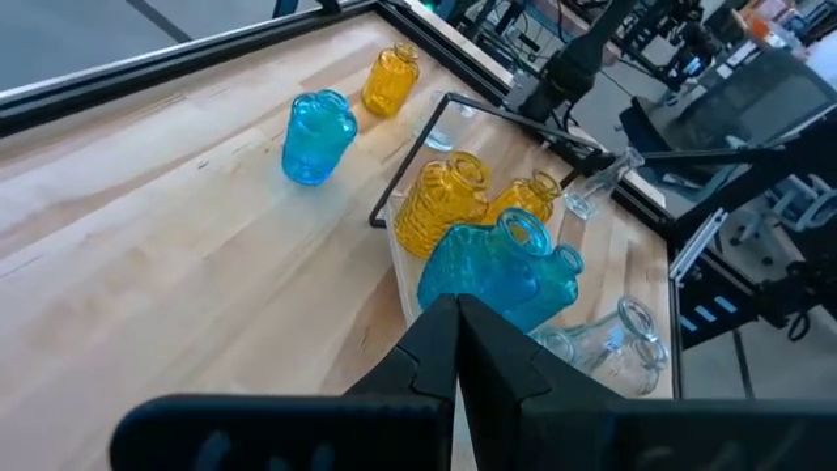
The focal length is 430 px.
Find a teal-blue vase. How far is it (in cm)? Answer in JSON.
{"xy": [323, 123], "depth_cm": 41.8}
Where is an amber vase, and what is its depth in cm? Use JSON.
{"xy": [446, 202], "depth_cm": 37.8}
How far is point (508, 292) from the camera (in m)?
0.332
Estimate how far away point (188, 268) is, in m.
0.357
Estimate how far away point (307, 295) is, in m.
0.396
